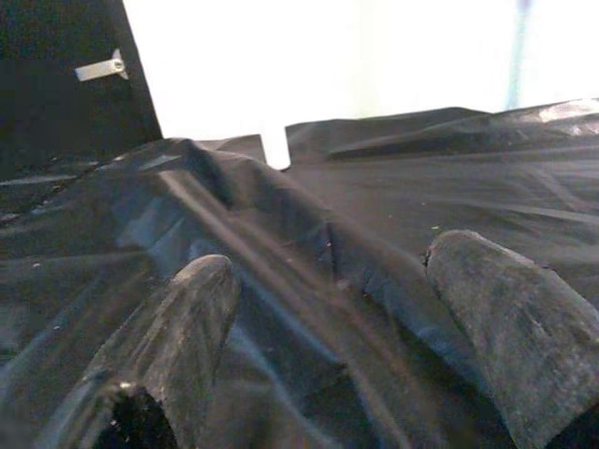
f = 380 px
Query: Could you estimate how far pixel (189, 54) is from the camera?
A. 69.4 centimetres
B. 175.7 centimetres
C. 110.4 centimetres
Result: A
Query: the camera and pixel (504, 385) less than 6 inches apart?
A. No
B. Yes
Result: B
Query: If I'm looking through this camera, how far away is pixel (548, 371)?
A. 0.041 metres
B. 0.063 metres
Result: B
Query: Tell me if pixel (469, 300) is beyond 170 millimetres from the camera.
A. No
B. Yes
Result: A
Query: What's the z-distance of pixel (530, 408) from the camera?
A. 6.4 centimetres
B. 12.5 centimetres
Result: A
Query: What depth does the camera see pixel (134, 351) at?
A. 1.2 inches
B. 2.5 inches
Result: B
